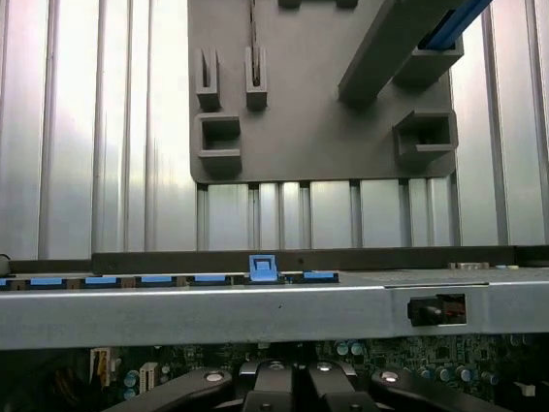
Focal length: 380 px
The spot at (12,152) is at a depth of 299 mm.
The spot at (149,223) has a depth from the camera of 295 mm.
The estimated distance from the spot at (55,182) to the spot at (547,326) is 319 mm.
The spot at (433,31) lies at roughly 282 mm from the camera.
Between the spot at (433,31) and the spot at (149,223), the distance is 255 mm.
